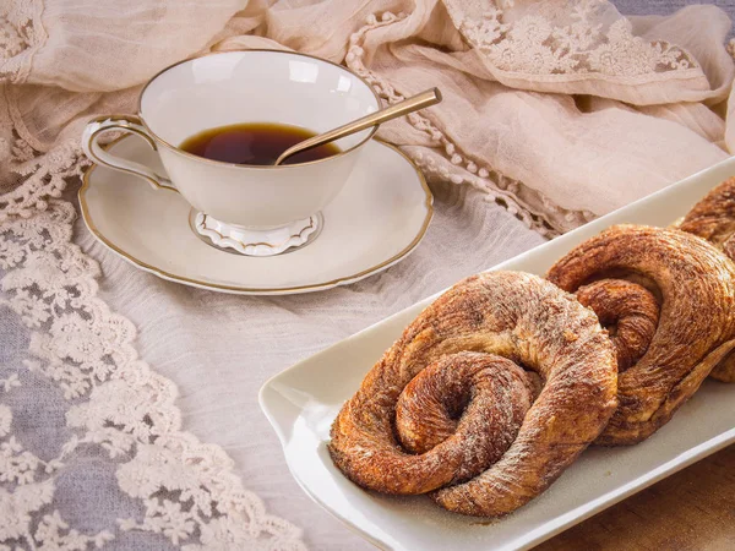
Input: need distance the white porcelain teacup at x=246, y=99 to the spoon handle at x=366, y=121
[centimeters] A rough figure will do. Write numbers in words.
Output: eight centimetres
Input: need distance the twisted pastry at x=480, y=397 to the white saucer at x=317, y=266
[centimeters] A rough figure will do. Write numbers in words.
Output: fifteen centimetres
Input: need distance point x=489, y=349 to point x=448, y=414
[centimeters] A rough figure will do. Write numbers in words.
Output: three centimetres
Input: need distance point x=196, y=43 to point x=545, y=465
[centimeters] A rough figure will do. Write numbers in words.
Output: thirty-two centimetres
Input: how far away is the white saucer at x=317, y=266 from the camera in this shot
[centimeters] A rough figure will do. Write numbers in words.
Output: fifty-seven centimetres
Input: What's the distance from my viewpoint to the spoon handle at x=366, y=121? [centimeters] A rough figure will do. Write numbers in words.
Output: fifty-seven centimetres
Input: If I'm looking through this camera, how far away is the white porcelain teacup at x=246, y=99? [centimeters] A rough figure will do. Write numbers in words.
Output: sixty-two centimetres
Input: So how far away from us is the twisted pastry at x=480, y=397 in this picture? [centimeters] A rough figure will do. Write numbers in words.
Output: forty-five centimetres
